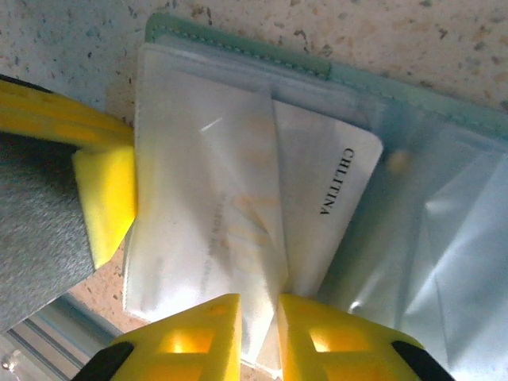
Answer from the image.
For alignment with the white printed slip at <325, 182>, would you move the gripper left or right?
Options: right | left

right

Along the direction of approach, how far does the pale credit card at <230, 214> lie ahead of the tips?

8 millimeters

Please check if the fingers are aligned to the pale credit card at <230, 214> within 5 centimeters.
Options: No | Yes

Yes

